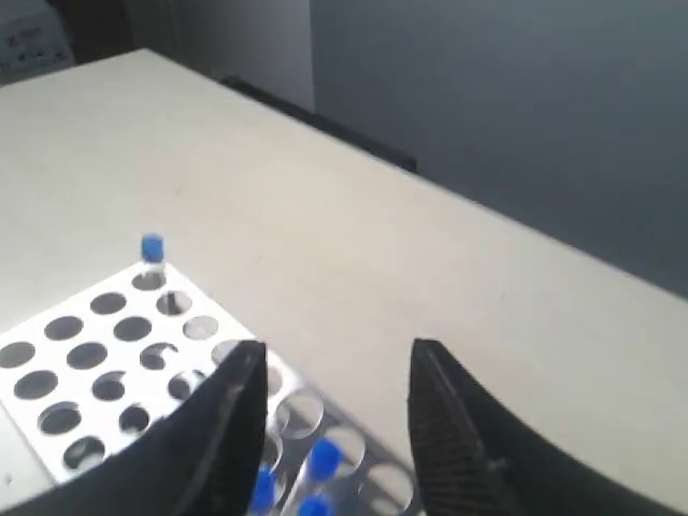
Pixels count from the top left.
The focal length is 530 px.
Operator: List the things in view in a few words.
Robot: Rack, blue-capped tubes, gripper fingers, pale table.
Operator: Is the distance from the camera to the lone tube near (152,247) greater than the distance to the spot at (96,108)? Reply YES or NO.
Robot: NO
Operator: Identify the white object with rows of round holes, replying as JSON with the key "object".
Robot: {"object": "tube rack"}
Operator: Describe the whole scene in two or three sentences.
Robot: A white rack with rows of round holes sits on a pale tabletop, holding a few clear tubes with blue caps. Two dark gripper fingers reach in from the bottom edge, and a plain grey surface fills the background at the upper right.
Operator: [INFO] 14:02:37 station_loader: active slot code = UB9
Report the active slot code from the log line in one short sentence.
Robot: The active slot code is UB9.
